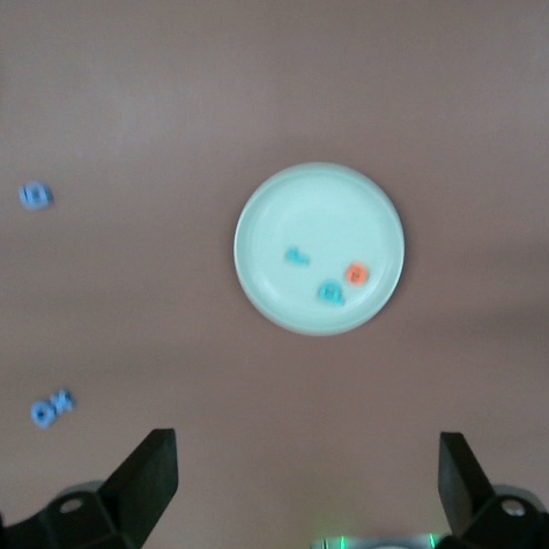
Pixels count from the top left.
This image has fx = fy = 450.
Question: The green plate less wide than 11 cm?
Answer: no

